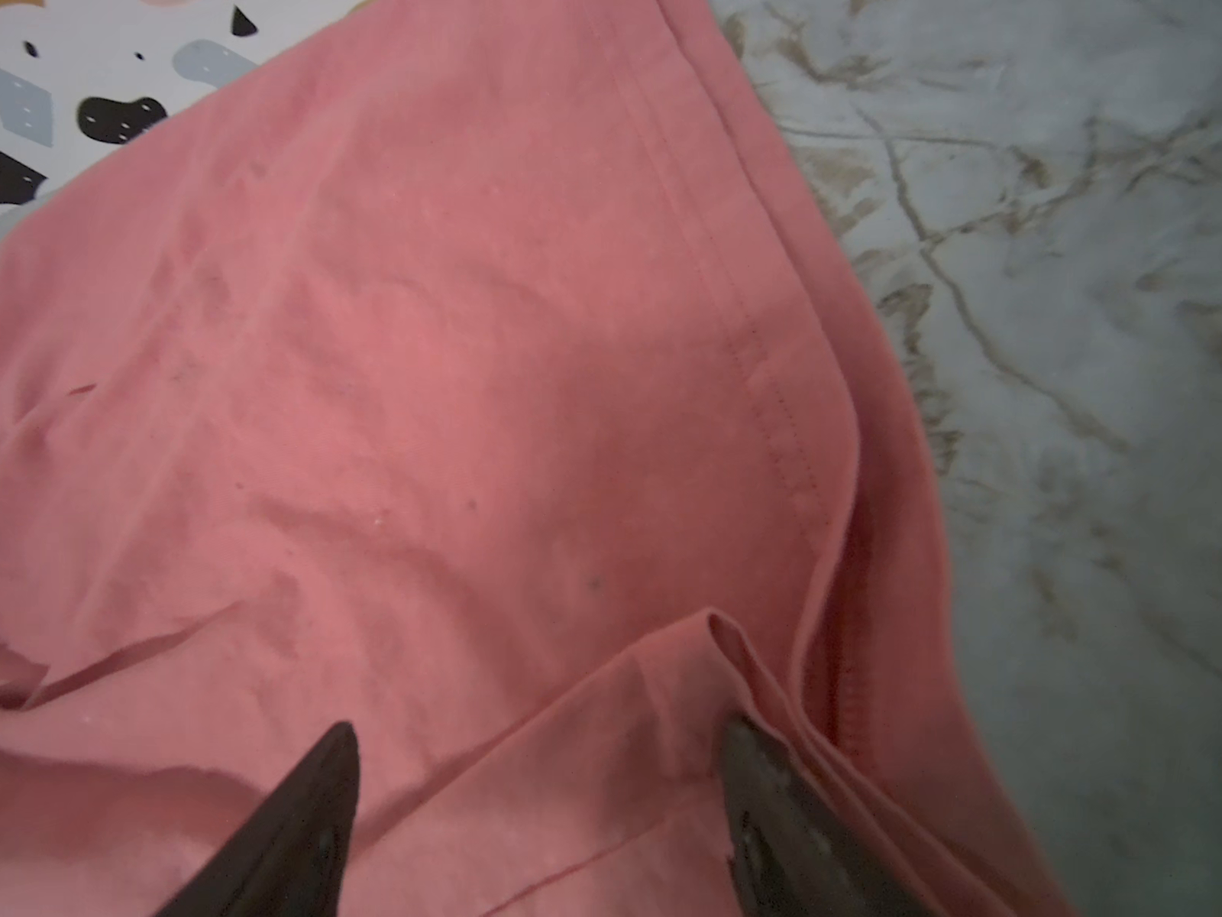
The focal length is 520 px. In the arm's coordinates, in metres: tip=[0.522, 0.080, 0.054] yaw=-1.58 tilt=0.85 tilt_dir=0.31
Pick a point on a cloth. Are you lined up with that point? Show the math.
Cloth: at (412, 418)
Going straight down, the gripper lands at: (565, 730)
Gap right in the picture: about -0.049 m
Gap up in the picture: about 0.078 m
Picture right, in the arm's axes = (cos(yaw), sin(yaw)) = (cos(-1.58), sin(-1.58)) = (-0.009, -1.000)
Picture up, in the arm's axes = (-sin(yaw), cos(yaw)) = (1.000, -0.009)
Move = gap right * picture right + gap up * picture up = -0.049 * (-0.009, -1.000) + 0.078 * (1.000, -0.009) = (0.078, 0.048) m
Target = tip + move = (0.522, 0.080) + (0.078, 0.048) = (0.600, 0.128) m
Distance to move = sqrt(0.078^2 + 0.048^2) = 0.092 m
Lined up (within 0.02 m)? 0.092 >= 0.02, so no
